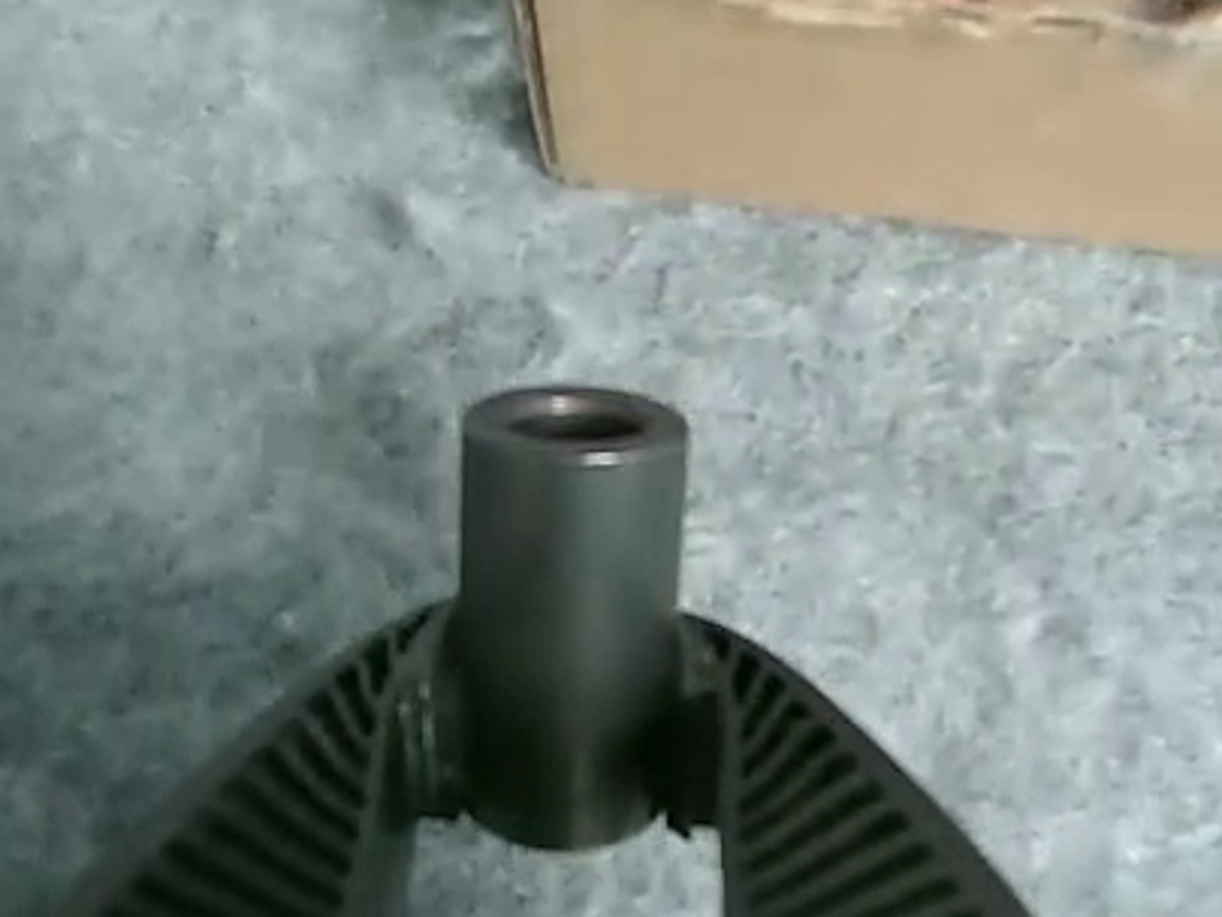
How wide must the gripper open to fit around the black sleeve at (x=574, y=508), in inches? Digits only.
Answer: 0.7
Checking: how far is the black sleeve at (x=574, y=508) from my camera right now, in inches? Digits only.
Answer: 4.1
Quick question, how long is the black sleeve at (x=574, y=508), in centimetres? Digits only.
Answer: 3.9
